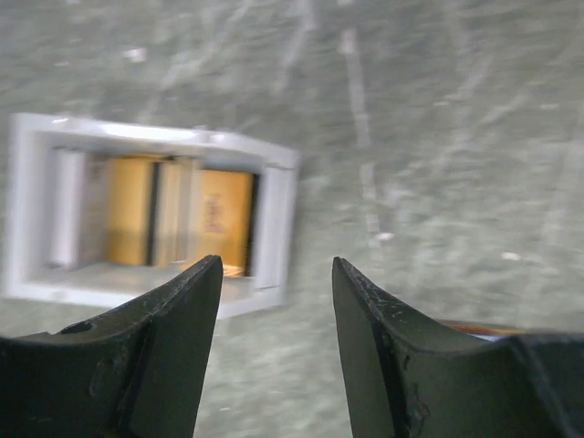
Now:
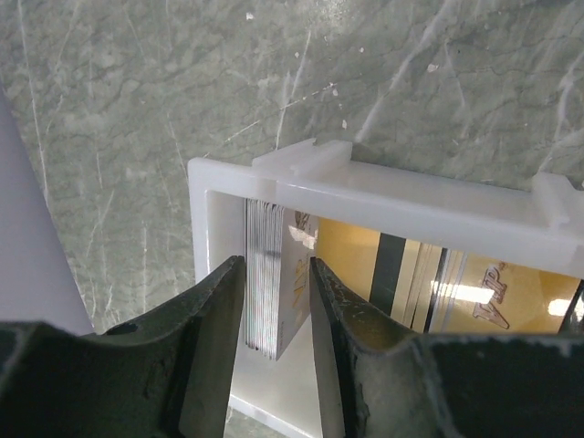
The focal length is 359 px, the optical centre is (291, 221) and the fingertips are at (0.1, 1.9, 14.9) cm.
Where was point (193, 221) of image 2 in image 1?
[18, 169]
